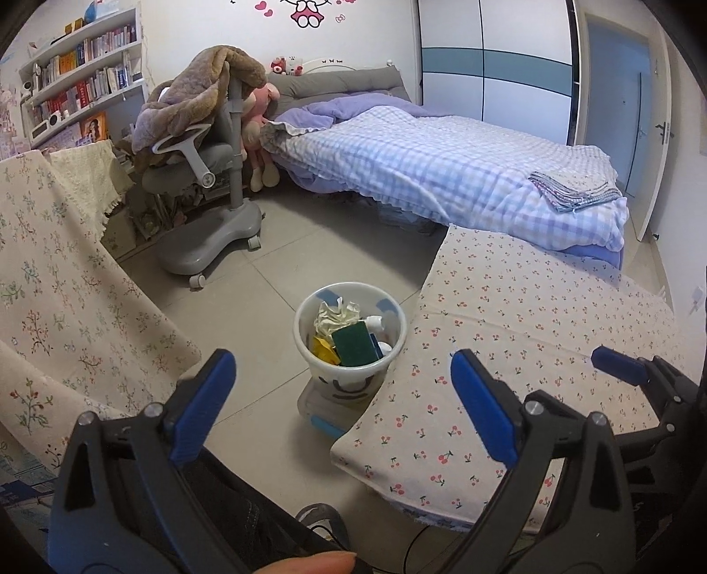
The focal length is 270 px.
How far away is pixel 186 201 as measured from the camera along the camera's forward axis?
146.1cm

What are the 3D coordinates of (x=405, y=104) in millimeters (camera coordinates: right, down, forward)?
(441, -1200, 1578)

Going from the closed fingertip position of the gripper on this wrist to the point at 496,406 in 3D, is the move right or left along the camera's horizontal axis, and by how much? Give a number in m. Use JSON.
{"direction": "right", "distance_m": 0.051}

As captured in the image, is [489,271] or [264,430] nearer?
[489,271]

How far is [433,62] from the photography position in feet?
6.824

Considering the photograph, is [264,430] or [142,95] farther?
[142,95]

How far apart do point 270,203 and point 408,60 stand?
2.230 m

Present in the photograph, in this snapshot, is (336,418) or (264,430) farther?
(264,430)

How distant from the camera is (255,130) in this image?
4.434 ft

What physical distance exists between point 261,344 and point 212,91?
2.865 feet

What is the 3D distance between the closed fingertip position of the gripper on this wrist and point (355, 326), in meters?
0.309

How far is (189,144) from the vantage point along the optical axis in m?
0.740

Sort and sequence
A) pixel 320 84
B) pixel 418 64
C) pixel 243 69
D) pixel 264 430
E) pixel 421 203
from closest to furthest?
pixel 264 430, pixel 421 203, pixel 243 69, pixel 320 84, pixel 418 64

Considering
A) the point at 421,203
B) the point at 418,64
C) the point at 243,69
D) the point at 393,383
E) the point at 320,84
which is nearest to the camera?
the point at 393,383

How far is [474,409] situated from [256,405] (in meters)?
0.672

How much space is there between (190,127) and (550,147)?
1.794 metres

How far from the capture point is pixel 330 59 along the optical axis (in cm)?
167.1

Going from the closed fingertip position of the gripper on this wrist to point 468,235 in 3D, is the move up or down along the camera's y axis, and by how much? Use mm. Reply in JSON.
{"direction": "up", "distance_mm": 136}

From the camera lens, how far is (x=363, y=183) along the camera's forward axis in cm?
99.3

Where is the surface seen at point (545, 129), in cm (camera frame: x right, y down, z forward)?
(174.5, -127.6, 158.0)

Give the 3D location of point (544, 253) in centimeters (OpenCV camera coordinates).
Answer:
(48.1, -5.8, 51.6)

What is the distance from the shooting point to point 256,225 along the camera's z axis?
122.0 cm

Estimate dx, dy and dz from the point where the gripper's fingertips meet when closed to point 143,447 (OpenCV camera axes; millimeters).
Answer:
(-56, 13, -81)

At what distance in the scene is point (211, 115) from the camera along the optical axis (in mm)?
727

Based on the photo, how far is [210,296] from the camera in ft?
3.176

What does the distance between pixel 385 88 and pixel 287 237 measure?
1.728 m

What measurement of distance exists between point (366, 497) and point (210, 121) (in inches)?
46.42
